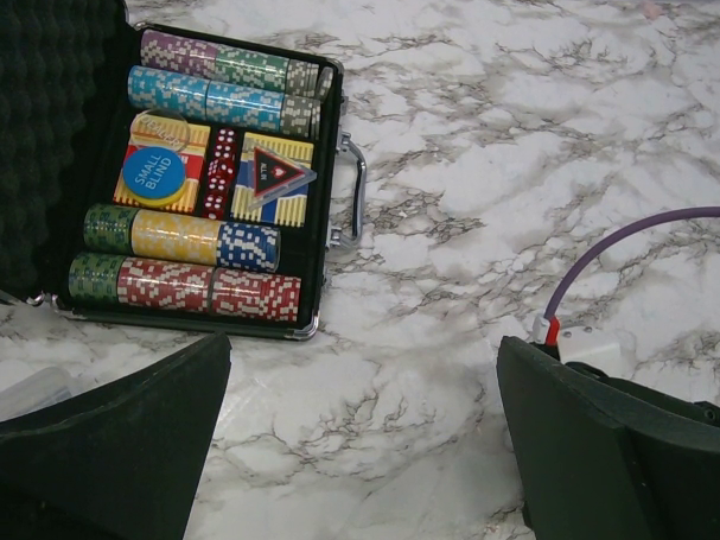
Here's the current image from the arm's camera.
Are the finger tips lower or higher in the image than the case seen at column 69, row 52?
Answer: In the image, the finger tips appear lower than the case seen at column 69, row 52.
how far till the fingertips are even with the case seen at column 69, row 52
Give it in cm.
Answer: Looks like 29.7 cm.
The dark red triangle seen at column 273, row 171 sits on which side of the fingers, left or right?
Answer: Left, judging by the image.
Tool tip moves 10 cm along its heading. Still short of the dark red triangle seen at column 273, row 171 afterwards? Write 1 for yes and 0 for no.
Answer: 1
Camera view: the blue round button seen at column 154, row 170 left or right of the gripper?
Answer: It's left for the blue round button seen at column 154, row 170.
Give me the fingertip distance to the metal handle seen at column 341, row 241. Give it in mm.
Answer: My estimate: 293 mm.
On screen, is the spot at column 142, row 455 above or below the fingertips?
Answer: The spot at column 142, row 455 appears below the fingertips in the image.
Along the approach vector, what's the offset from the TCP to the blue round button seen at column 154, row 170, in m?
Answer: I'd say 0.254 m.
